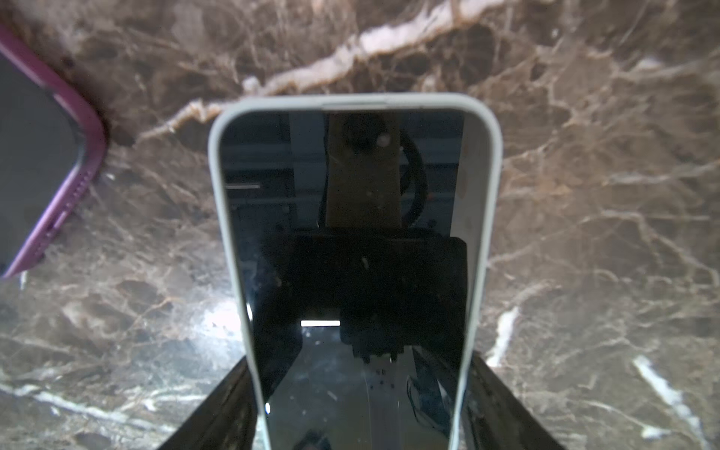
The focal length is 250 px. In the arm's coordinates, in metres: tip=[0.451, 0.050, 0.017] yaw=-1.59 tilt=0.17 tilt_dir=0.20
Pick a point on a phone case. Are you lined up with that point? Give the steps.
Phone case: at (66, 192)
Where the gripper would land: (357, 366)
Offset right in the picture ~ -0.085 m
Offset up in the picture ~ 0.061 m
Picture right, in the arm's axes = (cos(yaw), sin(yaw)) = (cos(-1.59), sin(-1.59)) = (-0.019, -1.000)
Picture up, in the arm's axes = (-sin(yaw), cos(yaw)) = (1.000, -0.019)
Move = offset right * picture right + offset up * picture up = -0.085 * (-0.019, -1.000) + 0.061 * (1.000, -0.019) = (0.063, 0.084) m
New position = tip + move = (0.451, 0.050) + (0.063, 0.084) = (0.514, 0.134) m
Distance to move = sqrt(0.063**2 + 0.084**2) = 0.105 m
Lined up (within 0.02 m)? 0.105 >= 0.02, so no
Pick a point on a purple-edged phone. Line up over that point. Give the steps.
Purple-edged phone: at (66, 147)
Where the gripper would land: (357, 366)
Offset right in the picture ~ -0.080 m
Offset up in the picture ~ 0.073 m
Picture right, in the arm's axes = (cos(yaw), sin(yaw)) = (cos(-1.59), sin(-1.59)) = (-0.019, -1.000)
Picture up, in the arm's axes = (-sin(yaw), cos(yaw)) = (1.000, -0.019)
Move = offset right * picture right + offset up * picture up = -0.080 * (-0.019, -1.000) + 0.073 * (1.000, -0.019) = (0.075, 0.079) m
New position = tip + move = (0.451, 0.050) + (0.075, 0.079) = (0.526, 0.129) m
Distance to move = sqrt(0.075**2 + 0.079**2) = 0.109 m
Lined up to begin with (within 0.02 m)? 0.109 >= 0.02, so no
